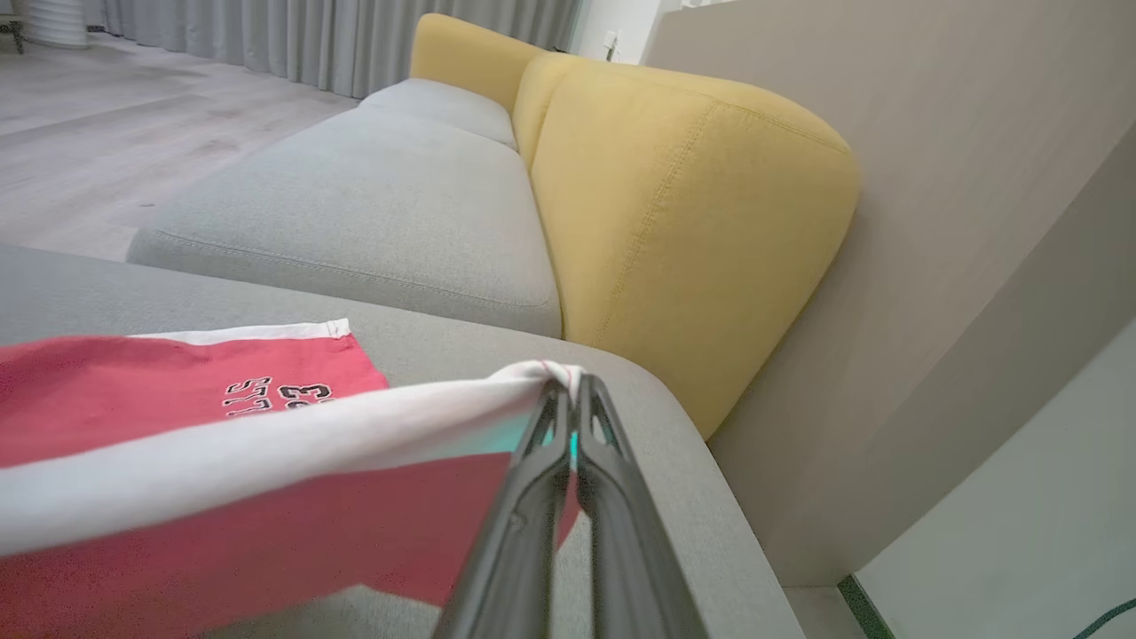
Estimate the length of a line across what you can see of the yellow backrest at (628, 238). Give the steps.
True size ≈ 40.2 cm
Edge pixels: (564, 331), (737, 83)
Size in pixels = √((737 − 564)² + (331 − 83)²) = 302 px
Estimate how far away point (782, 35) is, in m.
0.854
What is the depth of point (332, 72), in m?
2.990
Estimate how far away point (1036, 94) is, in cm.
42.4
